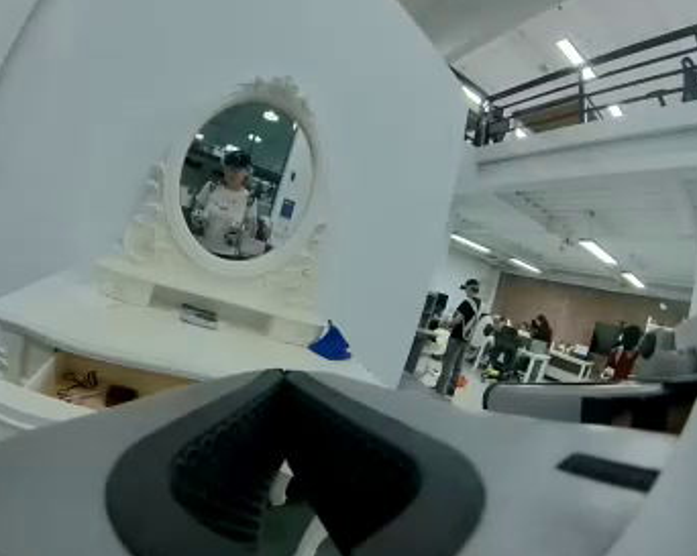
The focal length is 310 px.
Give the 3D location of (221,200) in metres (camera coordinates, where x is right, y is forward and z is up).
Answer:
(-0.418, 0.934, 0.252)

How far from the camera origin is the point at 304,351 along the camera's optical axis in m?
0.97

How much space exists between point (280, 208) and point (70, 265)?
741 millimetres

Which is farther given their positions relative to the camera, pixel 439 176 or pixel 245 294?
pixel 439 176

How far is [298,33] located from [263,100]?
0.34 meters

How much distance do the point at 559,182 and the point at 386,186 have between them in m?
2.59

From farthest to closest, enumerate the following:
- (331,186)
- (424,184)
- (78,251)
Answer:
(424,184)
(331,186)
(78,251)

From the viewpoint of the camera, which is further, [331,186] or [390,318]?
[390,318]

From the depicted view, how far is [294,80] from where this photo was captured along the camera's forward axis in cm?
95.9

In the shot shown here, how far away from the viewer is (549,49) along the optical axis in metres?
4.04

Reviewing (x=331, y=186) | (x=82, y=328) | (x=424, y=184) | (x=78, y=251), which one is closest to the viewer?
(x=82, y=328)

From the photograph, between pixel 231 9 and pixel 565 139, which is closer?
pixel 231 9

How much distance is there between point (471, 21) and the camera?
12.987ft

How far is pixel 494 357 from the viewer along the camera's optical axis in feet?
19.46

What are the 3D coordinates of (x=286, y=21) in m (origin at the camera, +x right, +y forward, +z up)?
(-0.197, 0.898, 0.963)

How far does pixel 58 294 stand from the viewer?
56.2 centimetres

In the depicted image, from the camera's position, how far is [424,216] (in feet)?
4.46

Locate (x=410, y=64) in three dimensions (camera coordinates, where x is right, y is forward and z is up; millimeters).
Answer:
(317, 1192, 939)

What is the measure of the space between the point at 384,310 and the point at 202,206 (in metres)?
0.83

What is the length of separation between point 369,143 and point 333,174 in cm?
21.3

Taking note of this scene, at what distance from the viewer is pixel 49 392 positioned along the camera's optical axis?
421mm

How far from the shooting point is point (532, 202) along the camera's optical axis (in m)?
4.26

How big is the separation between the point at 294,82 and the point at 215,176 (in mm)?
459
